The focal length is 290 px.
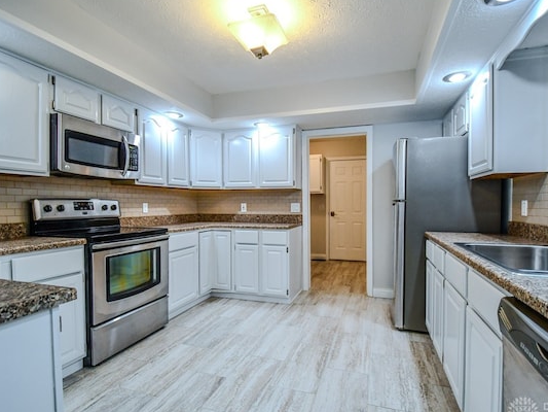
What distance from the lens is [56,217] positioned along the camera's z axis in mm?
2331

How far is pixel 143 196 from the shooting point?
10.8ft

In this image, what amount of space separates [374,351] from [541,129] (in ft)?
6.20

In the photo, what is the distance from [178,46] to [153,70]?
0.35 m

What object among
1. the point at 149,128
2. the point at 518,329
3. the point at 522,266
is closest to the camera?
the point at 518,329

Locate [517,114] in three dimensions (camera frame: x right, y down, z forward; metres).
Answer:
(1.54, -0.57, 1.70)

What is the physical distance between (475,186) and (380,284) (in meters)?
1.67

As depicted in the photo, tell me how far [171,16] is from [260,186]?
1.98 metres

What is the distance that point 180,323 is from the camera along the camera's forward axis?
9.13 feet

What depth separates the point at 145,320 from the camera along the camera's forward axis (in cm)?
247

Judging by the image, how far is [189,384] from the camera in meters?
1.86

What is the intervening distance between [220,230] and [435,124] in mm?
2791

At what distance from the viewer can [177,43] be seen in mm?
2375

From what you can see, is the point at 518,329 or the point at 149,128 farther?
the point at 149,128

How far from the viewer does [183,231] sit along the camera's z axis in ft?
9.92

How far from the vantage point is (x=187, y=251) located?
3.09m

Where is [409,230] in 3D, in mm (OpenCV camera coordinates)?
(1185, 210, 2420)

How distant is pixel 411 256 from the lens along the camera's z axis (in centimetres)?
243

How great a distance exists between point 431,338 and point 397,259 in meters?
0.67

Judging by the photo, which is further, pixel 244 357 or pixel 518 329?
pixel 244 357

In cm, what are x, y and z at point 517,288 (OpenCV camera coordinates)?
(75, 26, 84)

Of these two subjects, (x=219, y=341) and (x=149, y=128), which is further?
(x=149, y=128)

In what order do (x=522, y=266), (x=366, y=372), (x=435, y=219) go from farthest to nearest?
(x=435, y=219)
(x=366, y=372)
(x=522, y=266)
